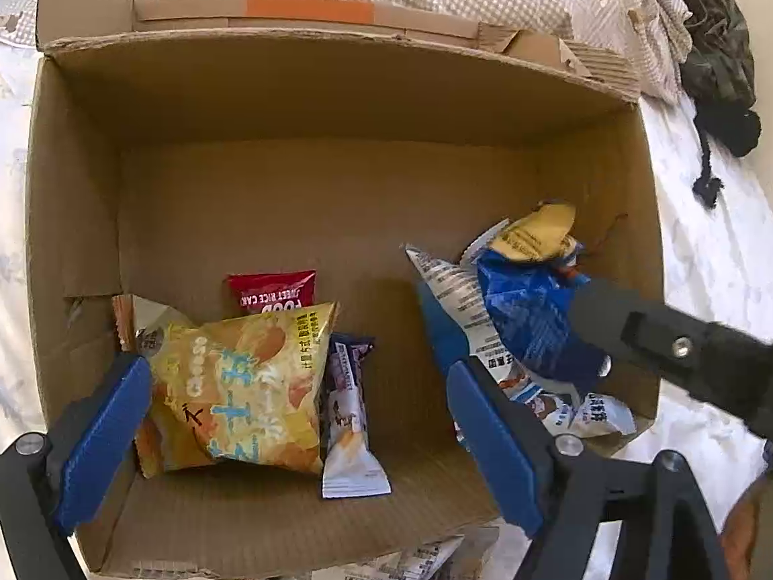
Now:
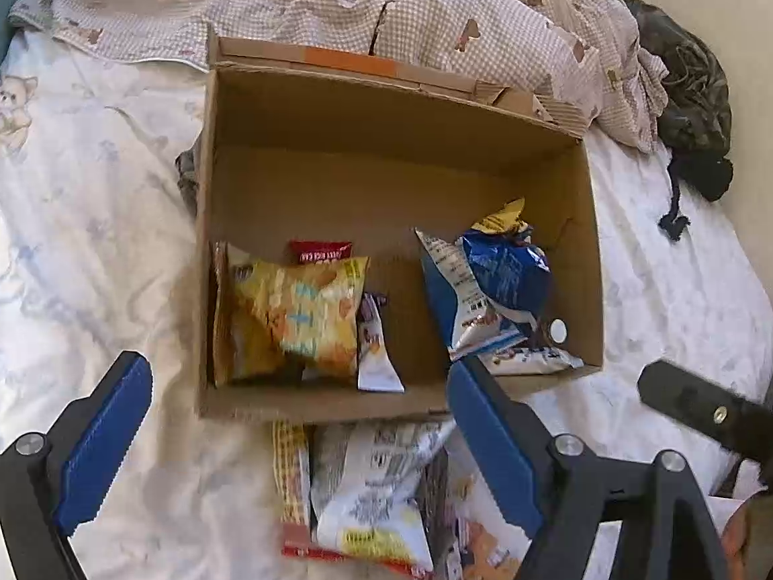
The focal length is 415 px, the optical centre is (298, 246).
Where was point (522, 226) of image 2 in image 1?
[569, 248]
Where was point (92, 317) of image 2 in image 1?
[3, 385]
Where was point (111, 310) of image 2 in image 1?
[22, 374]
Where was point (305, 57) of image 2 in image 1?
[247, 10]
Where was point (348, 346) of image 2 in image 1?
[305, 445]
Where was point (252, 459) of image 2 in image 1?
hidden
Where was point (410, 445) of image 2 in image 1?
[395, 574]
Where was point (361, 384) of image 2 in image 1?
[328, 492]
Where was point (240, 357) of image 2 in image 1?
[166, 447]
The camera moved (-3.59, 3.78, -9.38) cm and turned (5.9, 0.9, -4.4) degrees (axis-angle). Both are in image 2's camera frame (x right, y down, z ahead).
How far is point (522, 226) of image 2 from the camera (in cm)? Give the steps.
Same point in image 1: (569, 248)
Lens distortion: too large to triangulate
Depth by eye ≈ 23.9 cm
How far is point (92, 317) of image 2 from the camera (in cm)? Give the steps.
Same point in image 1: (3, 385)
Lens distortion: too large to triangulate
Depth by eye ≈ 27.4 cm
